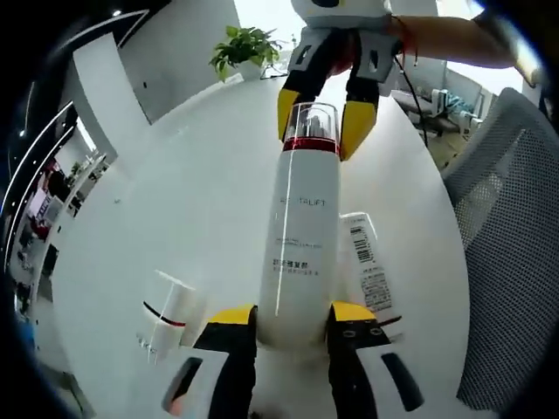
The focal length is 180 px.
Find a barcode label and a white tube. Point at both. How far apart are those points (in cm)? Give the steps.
Barcode label: pixel (360, 237), depth ≈ 14.5 cm
White tube: pixel (301, 246), depth ≈ 9.4 cm
Offset in the image plane ≈ 5.3 cm
Depth offset = 14.5 - 9.4 = 5.1 cm
Distance = √(offset in the image plane² + depth offset²) = √(5.3² + 5.1²) = 7.4 cm
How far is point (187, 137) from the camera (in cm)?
37.6
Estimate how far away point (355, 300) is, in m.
0.116
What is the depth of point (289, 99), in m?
0.134
